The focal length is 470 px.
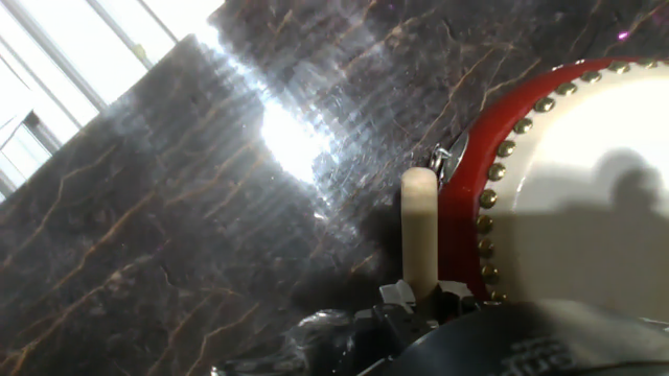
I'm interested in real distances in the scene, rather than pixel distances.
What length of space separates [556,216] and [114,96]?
0.948ft

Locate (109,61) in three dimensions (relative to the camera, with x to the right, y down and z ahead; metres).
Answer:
(-0.160, -0.090, 0.328)

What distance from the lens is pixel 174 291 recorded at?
1.082 feet

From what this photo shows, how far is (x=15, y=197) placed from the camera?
1.075ft

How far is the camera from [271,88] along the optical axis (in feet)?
1.074

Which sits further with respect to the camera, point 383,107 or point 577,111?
point 383,107

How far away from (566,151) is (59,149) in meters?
0.317

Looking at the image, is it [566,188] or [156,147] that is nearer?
[566,188]

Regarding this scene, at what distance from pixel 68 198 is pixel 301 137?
166mm

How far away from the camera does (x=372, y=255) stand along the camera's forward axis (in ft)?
1.083

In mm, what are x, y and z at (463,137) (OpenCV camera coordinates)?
(68, -30, 264)

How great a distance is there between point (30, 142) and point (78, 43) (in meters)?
0.076

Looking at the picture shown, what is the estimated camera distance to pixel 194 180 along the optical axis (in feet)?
1.076

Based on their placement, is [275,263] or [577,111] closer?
[577,111]

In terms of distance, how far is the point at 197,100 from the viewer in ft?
1.074

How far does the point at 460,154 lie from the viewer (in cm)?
25.8

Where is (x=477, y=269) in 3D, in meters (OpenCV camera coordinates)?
(0.066, 0.039, 0.232)

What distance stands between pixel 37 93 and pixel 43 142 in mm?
34

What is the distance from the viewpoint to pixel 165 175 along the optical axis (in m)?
0.328

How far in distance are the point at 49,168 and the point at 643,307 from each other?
363mm

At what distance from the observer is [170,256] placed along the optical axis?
329 millimetres
